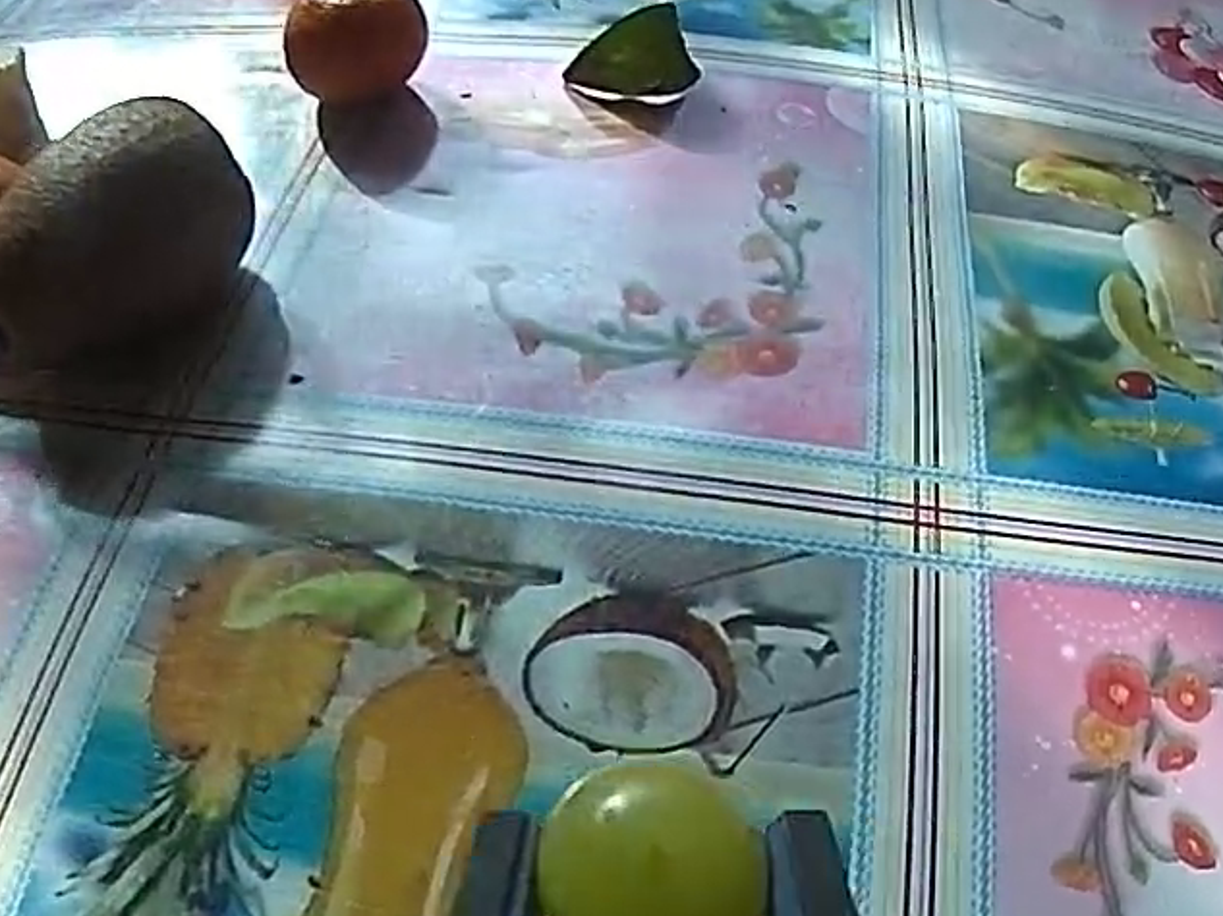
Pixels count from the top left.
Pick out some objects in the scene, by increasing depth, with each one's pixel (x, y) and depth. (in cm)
1. green leaf: [381, 607], 18.9 cm
2. green leaf: [642, 55], 27.2 cm

